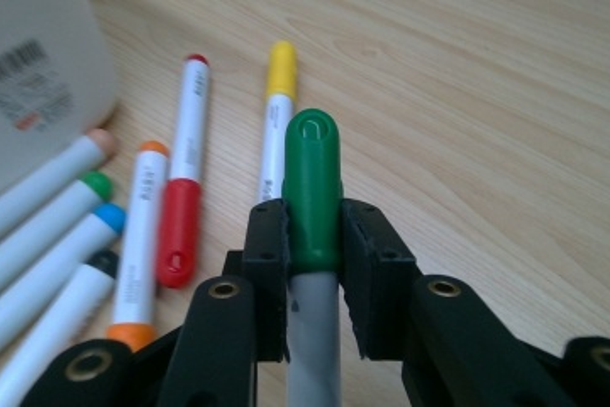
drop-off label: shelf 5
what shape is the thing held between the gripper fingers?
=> a long cylinder with a rounded end
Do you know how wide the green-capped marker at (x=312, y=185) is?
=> approximately 1.7 centimeters
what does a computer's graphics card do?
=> it handles the work of drawing images and video for the screen.
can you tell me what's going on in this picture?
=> a black gripper is holding a green-capped marker above a light wood surface, with several other colored markers and part of a white container nearby.
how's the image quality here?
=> it's a bit soft and grainy, but the main things are still easy to make out.
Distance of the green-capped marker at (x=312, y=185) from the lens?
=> approximately 10.2 centimeters
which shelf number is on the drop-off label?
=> shelf 5
